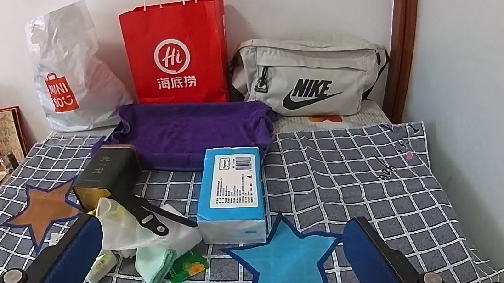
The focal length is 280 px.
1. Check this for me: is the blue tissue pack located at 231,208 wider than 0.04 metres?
Yes.
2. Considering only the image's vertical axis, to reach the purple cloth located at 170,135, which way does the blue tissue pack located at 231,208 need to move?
up
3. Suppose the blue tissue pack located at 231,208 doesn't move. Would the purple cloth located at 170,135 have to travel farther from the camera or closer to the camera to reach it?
closer
